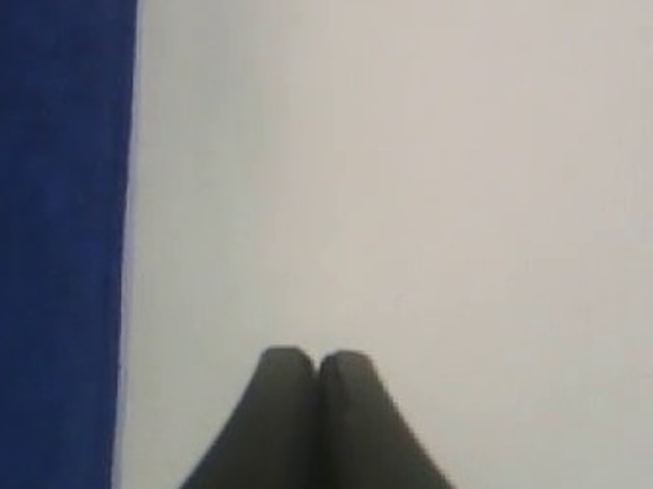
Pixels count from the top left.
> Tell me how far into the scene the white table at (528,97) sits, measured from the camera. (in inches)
About 9 in from the camera.
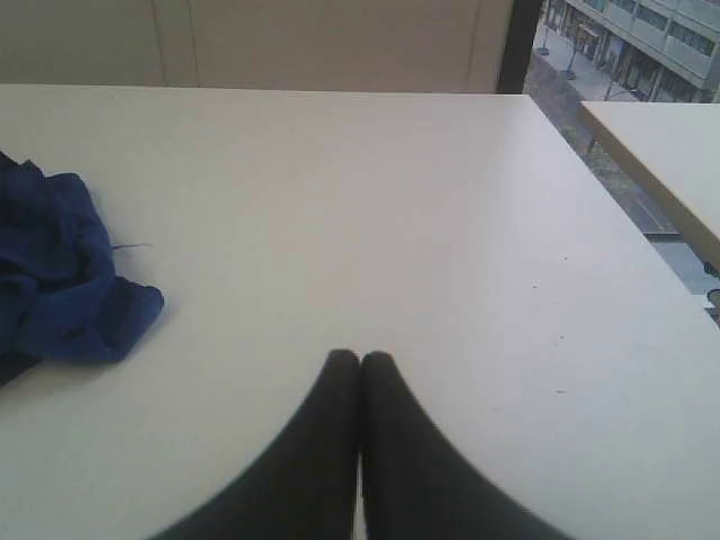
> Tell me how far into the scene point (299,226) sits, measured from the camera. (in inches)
About 18 in from the camera.
